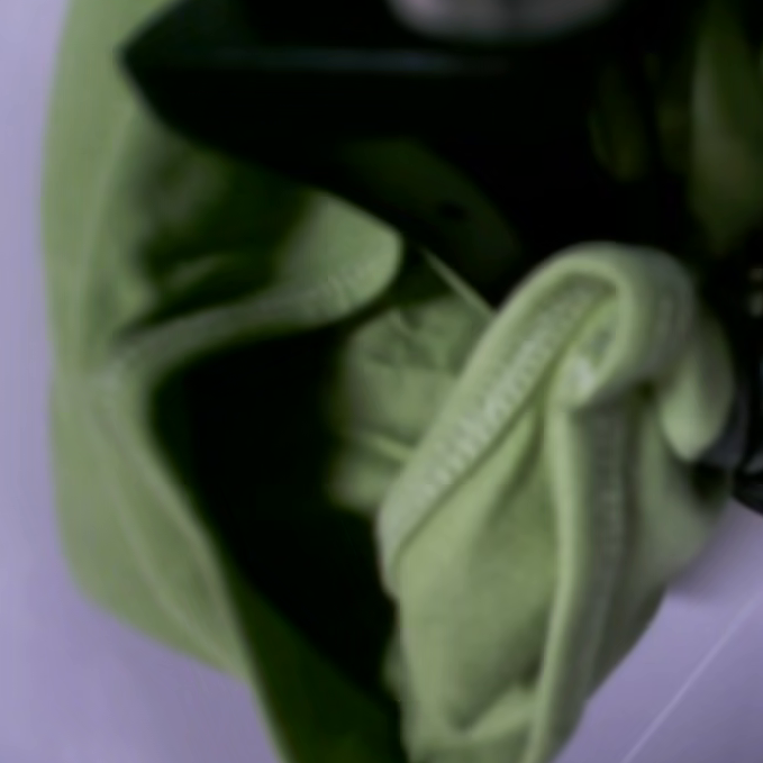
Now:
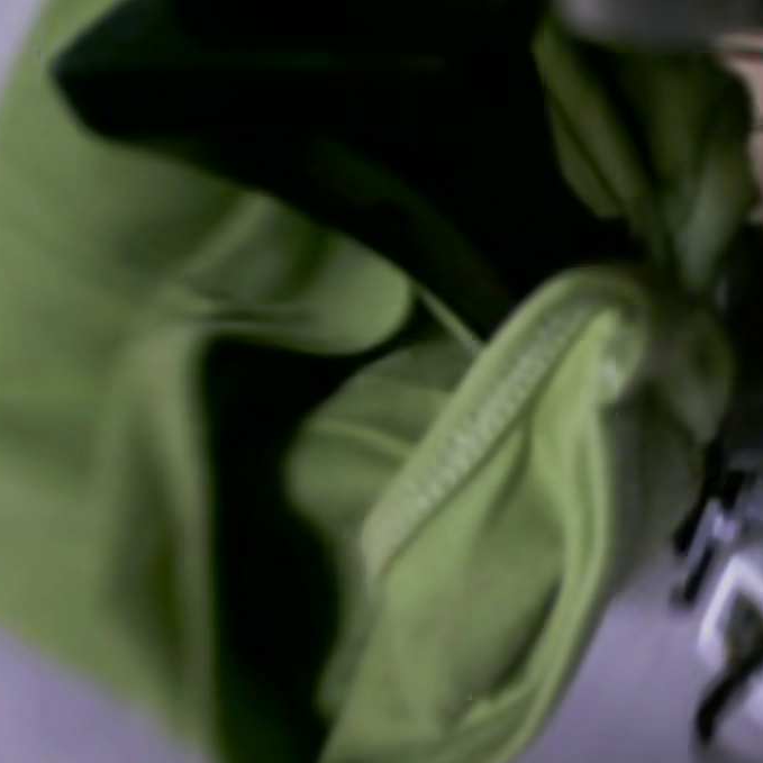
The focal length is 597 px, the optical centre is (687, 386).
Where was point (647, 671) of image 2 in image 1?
out of view
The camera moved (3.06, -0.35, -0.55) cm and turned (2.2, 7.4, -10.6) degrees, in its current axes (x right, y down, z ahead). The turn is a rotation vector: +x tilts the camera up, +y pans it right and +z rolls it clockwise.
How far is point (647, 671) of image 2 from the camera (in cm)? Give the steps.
Match in image 1: out of view, so can't triangulate
Estimated depth ≈ 38.0 cm
